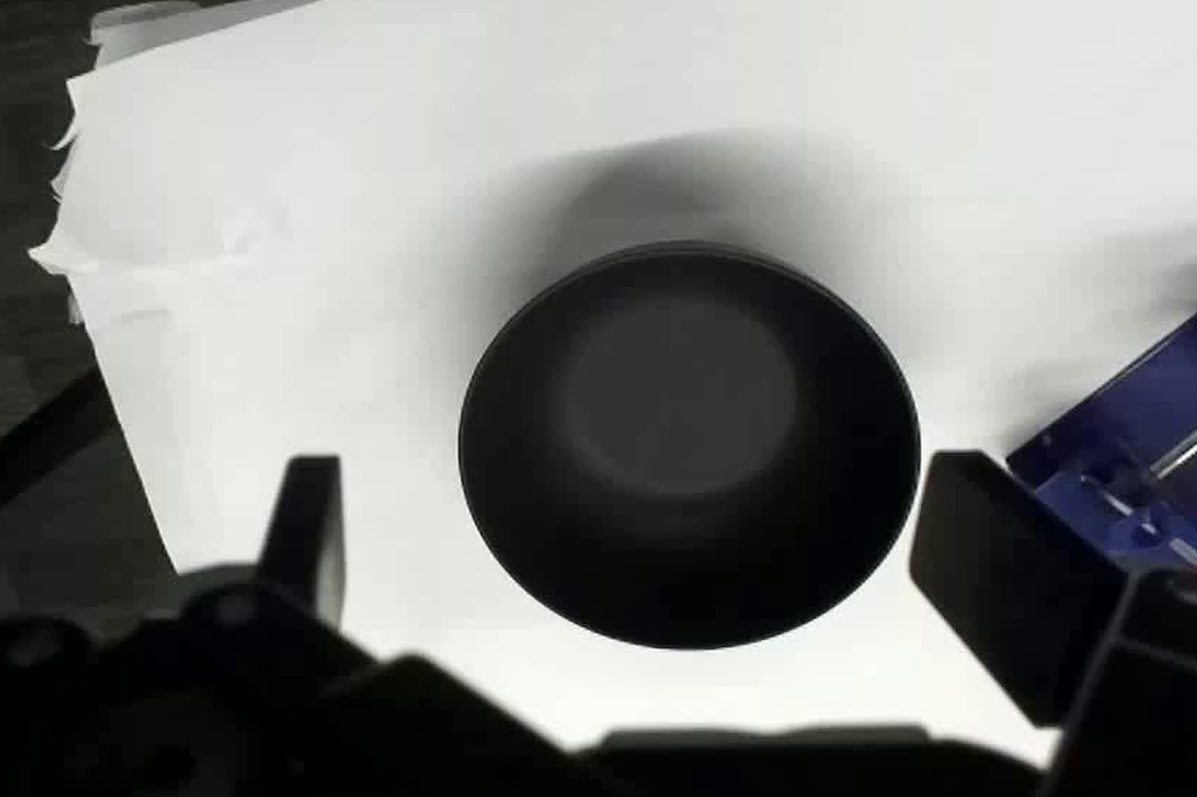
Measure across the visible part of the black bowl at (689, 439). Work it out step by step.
Physical size ≈ 17.9 cm
Edges: (460, 445), (919, 445)
Apparent size = 919 - 460 = 459 px
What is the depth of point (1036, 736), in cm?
53.6
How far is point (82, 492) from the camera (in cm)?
162.5
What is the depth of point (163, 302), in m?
0.482
